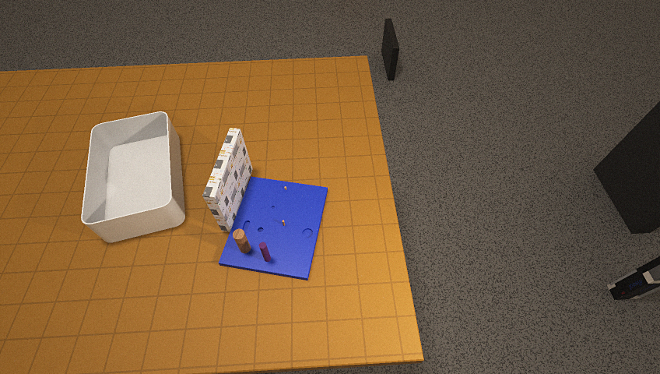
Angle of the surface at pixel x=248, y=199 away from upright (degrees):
90°
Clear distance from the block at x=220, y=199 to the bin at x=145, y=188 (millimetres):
83 mm
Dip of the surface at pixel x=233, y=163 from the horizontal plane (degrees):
90°
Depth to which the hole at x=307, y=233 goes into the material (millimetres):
5 mm
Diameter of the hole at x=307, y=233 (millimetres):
21 mm
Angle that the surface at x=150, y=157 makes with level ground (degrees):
0°
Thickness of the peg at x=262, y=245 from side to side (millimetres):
13 mm
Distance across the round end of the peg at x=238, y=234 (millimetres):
21 mm
